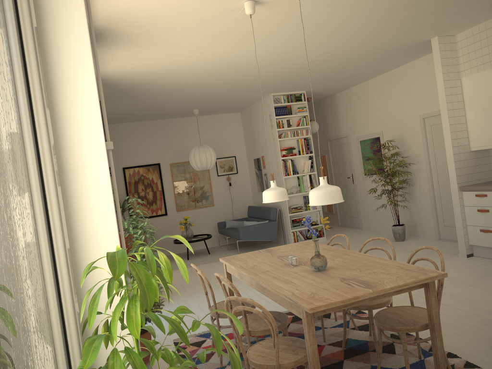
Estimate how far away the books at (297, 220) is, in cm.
814.7
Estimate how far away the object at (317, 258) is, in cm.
292.5
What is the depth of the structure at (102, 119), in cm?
382.1
